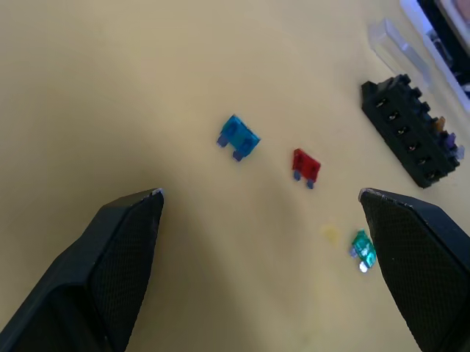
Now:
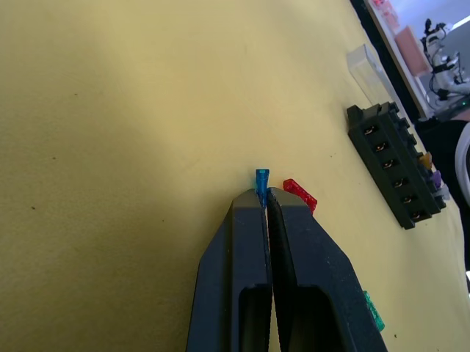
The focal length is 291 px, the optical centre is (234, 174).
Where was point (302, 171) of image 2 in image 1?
[313, 144]
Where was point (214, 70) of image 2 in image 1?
[237, 74]
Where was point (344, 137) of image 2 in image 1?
[357, 111]
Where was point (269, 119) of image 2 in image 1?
[283, 106]
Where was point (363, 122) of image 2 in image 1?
[375, 96]
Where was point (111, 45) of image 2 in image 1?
[165, 72]
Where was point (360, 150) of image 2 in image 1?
[374, 121]
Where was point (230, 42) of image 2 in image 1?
[249, 47]
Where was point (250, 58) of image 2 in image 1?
[266, 57]
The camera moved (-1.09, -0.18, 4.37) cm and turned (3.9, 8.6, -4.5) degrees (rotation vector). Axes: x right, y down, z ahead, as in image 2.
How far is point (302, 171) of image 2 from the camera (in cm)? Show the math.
Match in image 1: (313, 144)
Lens distortion: small
With the camera's turn undone = (313, 144) rotated by (-3.9, -8.6, 4.5) degrees = (269, 169)
Disparity in x = 269 - 302 = -33 px
Pixels from centre = 269 - 234 = 35 px
Depth = (focal length × move right - pixels from centre × move ahead) / disparity = (291 × (-1.09) - 35 × 4.37) / (-33) = (-317.19 - 152.95) / (-33) = -470.14 / (-33) = 14.2 cm
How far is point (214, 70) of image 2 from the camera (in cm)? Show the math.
Match in image 1: (237, 74)
Lens distortion: small
With the camera's turn undone = (237, 74) rotated by (-3.9, -8.6, 4.5) degrees = (200, 94)
Disparity in y = 94 - 70 = 24 px
Pixels from centre = 94 - 174 = -80 px
Depth = (focal length × move down - pixels from centre × move ahead) / disparity = (291 × (-0.18) - (-80) × 4.37) / 24 = (-52.38 - (-349.6)) / 24 = 297.22 / 24 = 12.4 cm
